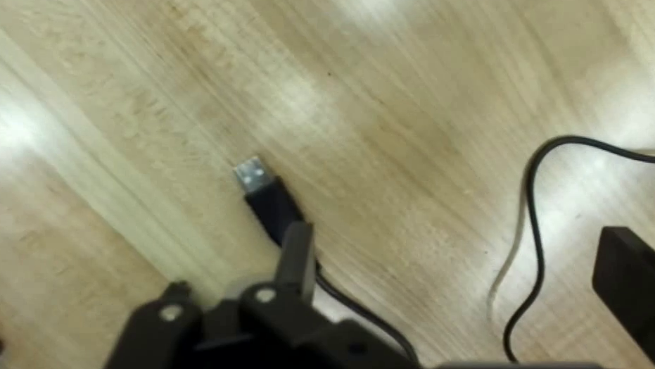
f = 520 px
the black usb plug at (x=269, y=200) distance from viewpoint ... 21 cm
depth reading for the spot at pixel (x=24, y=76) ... 21 cm
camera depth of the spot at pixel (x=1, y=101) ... 22 cm
